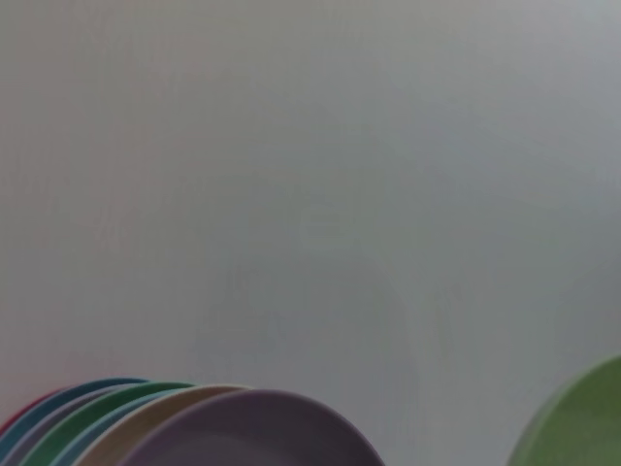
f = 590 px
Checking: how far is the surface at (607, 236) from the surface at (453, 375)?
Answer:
Around 0.241 m.
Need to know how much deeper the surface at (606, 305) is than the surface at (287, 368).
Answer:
Around 0.109 m.
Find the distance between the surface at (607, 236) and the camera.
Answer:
Around 0.629 m.
